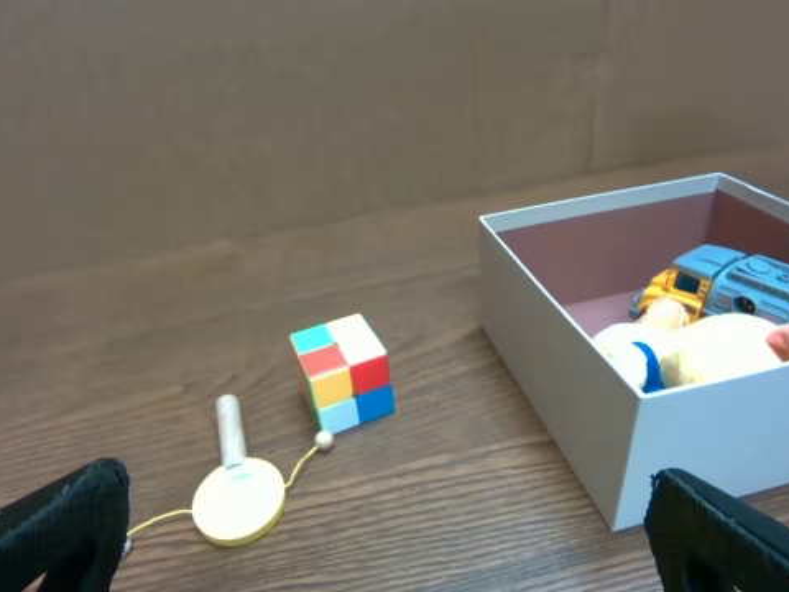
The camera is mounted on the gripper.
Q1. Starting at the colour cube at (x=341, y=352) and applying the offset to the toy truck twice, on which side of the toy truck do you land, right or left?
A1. Right

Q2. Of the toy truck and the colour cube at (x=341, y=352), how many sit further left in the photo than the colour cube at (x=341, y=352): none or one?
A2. None

